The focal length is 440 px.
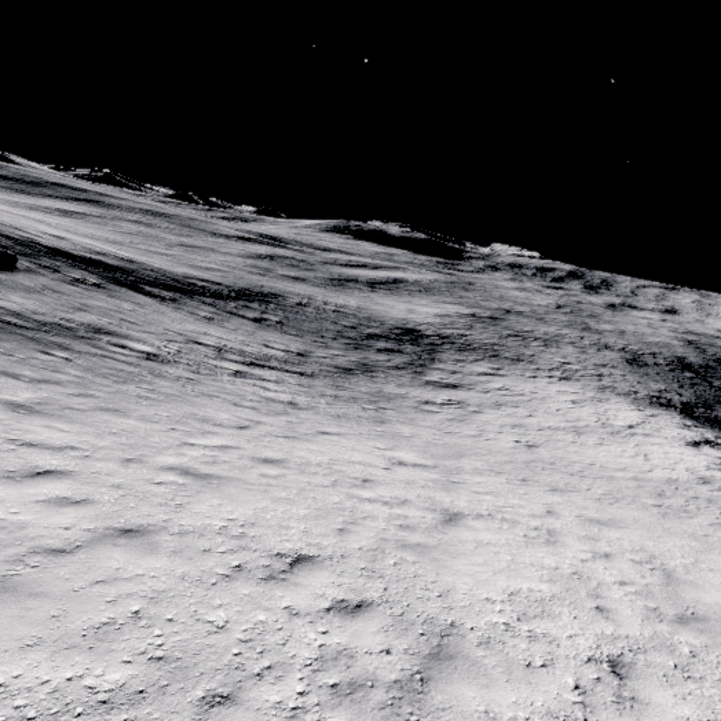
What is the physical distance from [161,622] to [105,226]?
220 ft

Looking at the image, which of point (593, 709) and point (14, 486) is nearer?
point (593, 709)

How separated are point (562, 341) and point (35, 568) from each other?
50346mm

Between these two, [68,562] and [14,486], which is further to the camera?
[14,486]

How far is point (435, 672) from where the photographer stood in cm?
446

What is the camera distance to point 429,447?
48.8ft

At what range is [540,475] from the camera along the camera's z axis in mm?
13760

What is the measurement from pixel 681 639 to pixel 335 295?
150 feet

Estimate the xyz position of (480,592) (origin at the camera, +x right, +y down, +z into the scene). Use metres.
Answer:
(1.77, 3.39, 6.26)

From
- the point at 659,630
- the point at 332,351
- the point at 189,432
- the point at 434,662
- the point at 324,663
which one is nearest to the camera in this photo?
the point at 324,663

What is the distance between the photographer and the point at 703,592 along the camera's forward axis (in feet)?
24.5

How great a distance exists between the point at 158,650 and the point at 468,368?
95.7ft

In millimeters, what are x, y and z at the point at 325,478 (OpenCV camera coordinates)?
(-754, 2608, 9697)

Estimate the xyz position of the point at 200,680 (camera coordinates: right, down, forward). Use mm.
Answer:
(-1349, 2714, 3739)

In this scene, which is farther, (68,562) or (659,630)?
(659,630)

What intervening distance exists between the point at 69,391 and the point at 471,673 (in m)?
11.0

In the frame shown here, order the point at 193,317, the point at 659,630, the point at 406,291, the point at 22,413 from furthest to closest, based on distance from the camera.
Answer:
1. the point at 406,291
2. the point at 193,317
3. the point at 22,413
4. the point at 659,630

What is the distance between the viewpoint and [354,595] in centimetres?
551

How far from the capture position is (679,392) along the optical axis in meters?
36.0

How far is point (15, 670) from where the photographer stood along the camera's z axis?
136 inches

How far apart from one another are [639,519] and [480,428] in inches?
327

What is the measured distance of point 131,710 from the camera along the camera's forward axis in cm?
333

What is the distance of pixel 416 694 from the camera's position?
13.5ft
